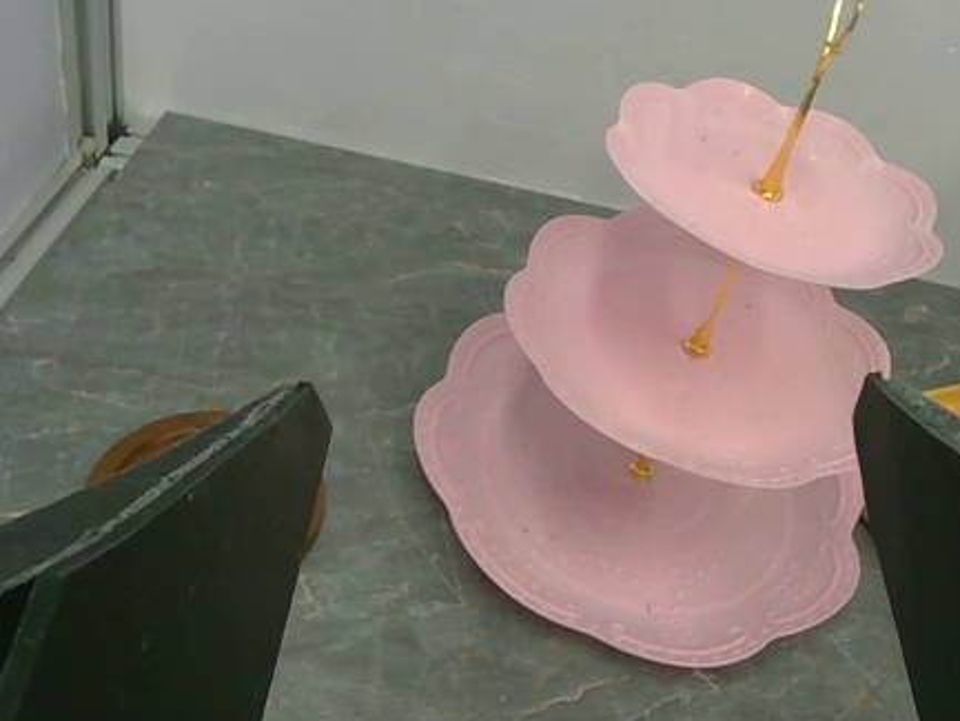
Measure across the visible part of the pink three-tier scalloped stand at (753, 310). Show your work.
Actual span ≈ 27.9 cm
Opposite edges: (557, 623), (863, 136)
Apparent span = √((863 - 557)² + (623 - 136)²) = 575 px
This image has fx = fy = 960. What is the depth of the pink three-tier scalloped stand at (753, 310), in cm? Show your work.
Depth = focal length × actual span / apparent span = 960 × 27.9 / 575 = 46.6 cm
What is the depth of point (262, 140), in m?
0.731
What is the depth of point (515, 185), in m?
0.776
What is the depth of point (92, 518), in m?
0.091
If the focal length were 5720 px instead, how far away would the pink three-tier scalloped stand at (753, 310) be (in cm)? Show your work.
Depth = focal length × actual span / apparent span = 5720 × 27.9 / 575 = 277.5 cm
